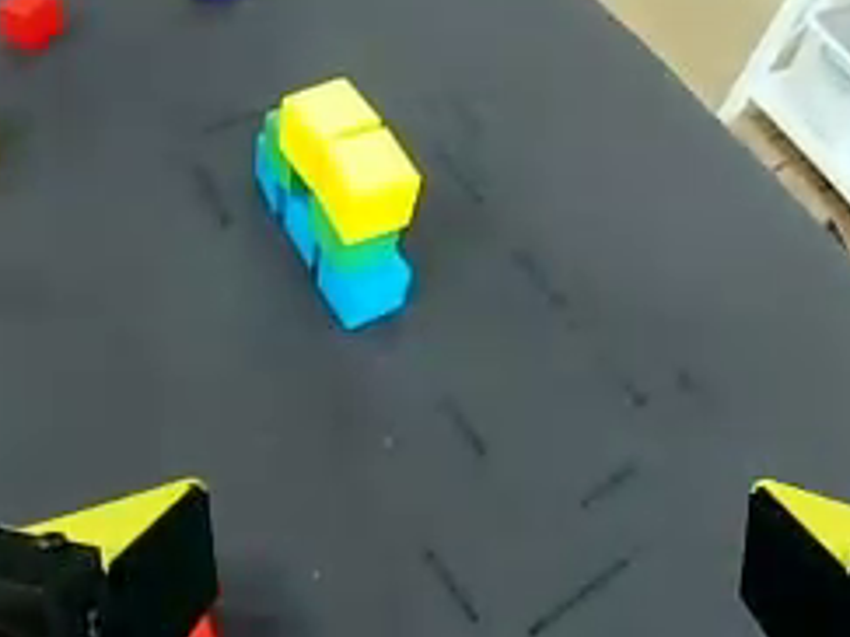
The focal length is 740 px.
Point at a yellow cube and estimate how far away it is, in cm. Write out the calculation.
Pixel: (369, 190)
Endpoints: (337, 142), (397, 232)
Span in pixels = √((397 - 337)² + (232 - 142)²) = 108 px
Physical span ≈ 4.3 cm
Depth = focal length · physical span / span in pixels = 740 · 4.3 / 108 = 29.5 cm
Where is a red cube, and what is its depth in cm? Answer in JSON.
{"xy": [29, 12], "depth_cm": 36.5}
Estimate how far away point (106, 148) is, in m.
0.358
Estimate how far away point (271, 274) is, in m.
0.342
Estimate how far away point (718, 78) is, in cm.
194.0
